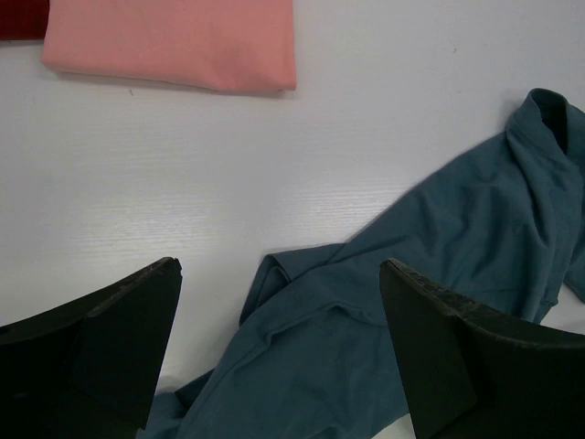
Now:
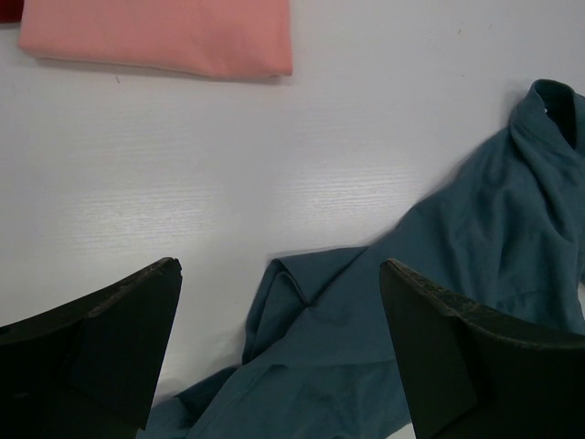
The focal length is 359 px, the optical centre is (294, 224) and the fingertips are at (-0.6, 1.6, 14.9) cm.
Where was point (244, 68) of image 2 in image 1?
[251, 82]
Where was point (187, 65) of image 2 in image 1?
[197, 79]
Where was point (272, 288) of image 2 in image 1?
[266, 282]
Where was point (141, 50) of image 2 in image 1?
[154, 65]
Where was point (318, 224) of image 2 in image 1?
[320, 231]
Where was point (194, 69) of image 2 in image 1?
[203, 84]
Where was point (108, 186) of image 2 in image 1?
[119, 192]
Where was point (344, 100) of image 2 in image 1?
[345, 112]
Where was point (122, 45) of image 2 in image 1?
[137, 60]
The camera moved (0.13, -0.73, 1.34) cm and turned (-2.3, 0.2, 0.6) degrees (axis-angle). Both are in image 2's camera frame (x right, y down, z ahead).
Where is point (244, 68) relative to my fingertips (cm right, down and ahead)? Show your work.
Match in image 1: (251, 82)
Lens distortion: small
Corrected for the turn = (251, 82) rotated by (2.3, -0.2, -0.6) degrees = (247, 65)
Disparity in x = 247 - 244 = 3 px, too small to triangulate
Estimated depth ≈ 31.7 cm
Right of the camera ≈ -4.5 cm
Down from the camera ≈ -13.9 cm
Offset = (right, down, depth) - fingertips = (-4.5, -13.9, 31.7) - (-0.6, 1.6, 14.9) = (-3.9, -15.5, 16.8) cm
Between the fingers? no
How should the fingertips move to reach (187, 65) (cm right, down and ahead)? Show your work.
Match in image 1: (197, 79)
Lens distortion: small
Corrected for the turn = (197, 79) rotated by (2.3, -0.2, -0.6) degrees = (192, 63)
Disparity in x = 192 - 187 = 5 px, too small to triangulate
Estimated depth ≈ 30.8 cm
Right of the camera ≈ -9.3 cm
Down from the camera ≈ -13.8 cm
Offset = (right, down, depth) - fingertips = (-9.3, -13.8, 30.8) - (-0.6, 1.6, 14.9) = (-8.7, -15.4, 15.9) cm
Between the fingers? no
